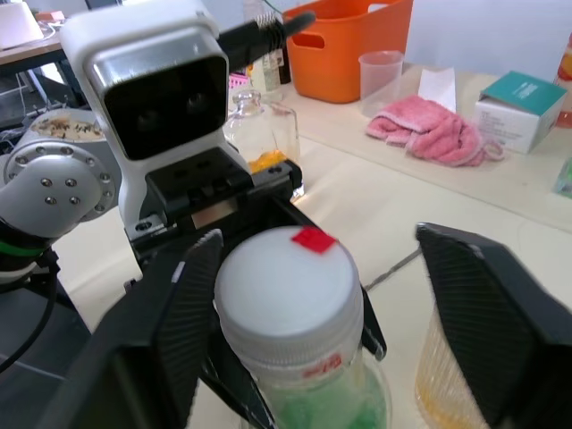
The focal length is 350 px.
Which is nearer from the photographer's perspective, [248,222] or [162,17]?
[162,17]

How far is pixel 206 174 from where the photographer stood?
14.2 centimetres

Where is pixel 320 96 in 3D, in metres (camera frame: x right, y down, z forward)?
(0.066, -0.218, 0.667)

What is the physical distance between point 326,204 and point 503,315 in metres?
0.368

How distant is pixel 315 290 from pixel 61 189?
6.93 inches

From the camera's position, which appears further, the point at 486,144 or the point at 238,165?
the point at 486,144

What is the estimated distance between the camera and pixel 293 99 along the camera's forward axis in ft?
2.319

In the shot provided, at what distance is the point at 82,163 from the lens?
194 mm

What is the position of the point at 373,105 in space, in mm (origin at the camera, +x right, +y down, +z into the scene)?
(146, -176, 583)

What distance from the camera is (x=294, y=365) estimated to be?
0.082 m

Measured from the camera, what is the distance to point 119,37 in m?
0.098

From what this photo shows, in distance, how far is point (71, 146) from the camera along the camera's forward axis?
189mm

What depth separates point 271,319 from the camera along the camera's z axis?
0.276 feet

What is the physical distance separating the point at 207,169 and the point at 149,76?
0.164 ft

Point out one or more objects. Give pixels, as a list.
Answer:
- glass (447, 375)

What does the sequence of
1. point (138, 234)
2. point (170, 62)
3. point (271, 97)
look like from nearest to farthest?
point (170, 62) → point (138, 234) → point (271, 97)

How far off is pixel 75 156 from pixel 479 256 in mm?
200

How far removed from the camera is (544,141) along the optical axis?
0.485 m
